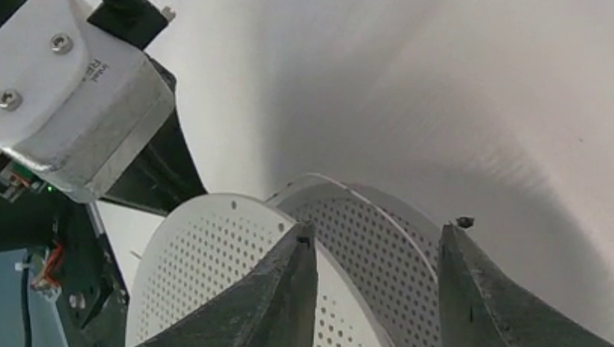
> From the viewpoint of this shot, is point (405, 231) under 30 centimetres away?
Yes
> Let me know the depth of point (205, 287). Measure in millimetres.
Roughly 271 millimetres
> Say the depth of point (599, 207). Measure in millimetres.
Roughly 209 millimetres
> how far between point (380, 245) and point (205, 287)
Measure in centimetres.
Roughly 7.8 centimetres
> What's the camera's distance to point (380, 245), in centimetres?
Roughly 23.8 centimetres
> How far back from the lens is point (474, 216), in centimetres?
Roughly 25.0 centimetres
